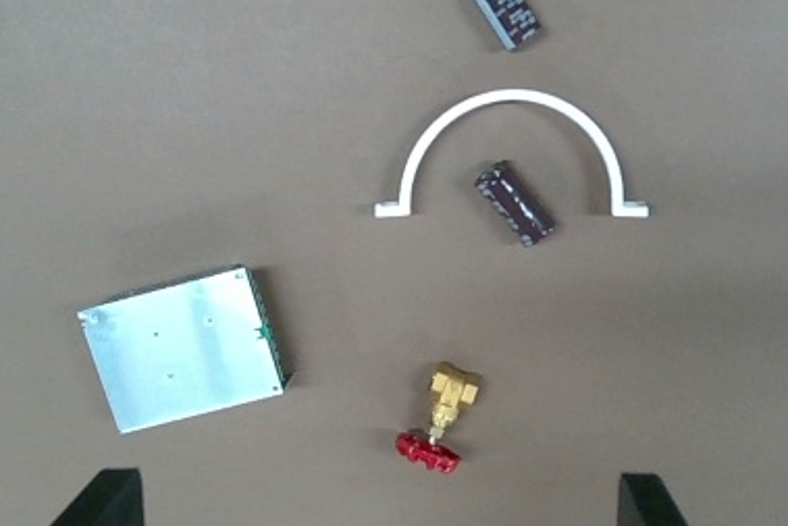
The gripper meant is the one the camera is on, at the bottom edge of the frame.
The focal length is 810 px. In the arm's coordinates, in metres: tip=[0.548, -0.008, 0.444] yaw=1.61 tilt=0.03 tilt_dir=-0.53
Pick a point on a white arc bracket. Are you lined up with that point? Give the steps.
White arc bracket: pixel (394, 208)
Going straight down, the gripper lands at: (426, 229)
Offset right in the picture ≈ -0.023 m
Offset up in the picture ≈ 0.018 m
Picture right, in the arm's axes = (cos(yaw), sin(yaw)) = (cos(1.61), sin(1.61)) = (-0.039, 0.999)
Picture up, in the arm's axes = (-sin(yaw), cos(yaw)) = (-0.999, -0.039)
Move = offset right × picture right + offset up × picture up = -0.023 × (-0.039, 0.999) + 0.018 × (-0.999, -0.039) = (-0.017, -0.024) m
Goal = tip + move = (0.548, -0.008) + (-0.017, -0.024) = (0.531, -0.032) m
Distance to move = √((-0.017)² + (-0.024)²) = 0.029 m
Lined up (within 0.02 m)? 0.029 ≥ 0.02, so no
